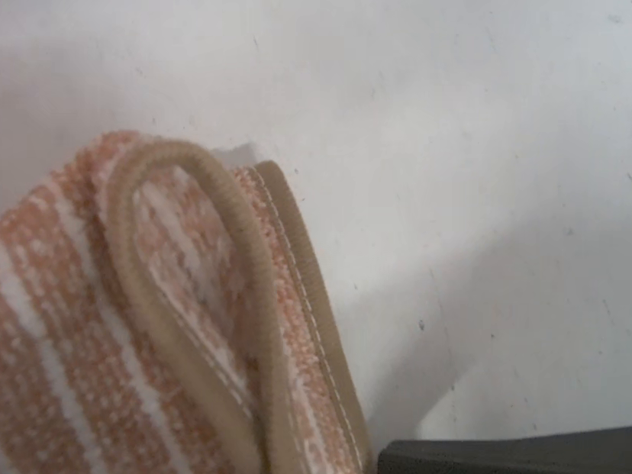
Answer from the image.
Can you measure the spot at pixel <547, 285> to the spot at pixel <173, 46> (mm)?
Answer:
152
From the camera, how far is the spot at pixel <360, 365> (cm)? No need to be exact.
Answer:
16
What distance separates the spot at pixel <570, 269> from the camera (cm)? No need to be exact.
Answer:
21
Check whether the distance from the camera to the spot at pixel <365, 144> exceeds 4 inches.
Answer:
yes
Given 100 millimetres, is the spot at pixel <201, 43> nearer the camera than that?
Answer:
no
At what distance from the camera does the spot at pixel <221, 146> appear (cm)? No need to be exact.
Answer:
15
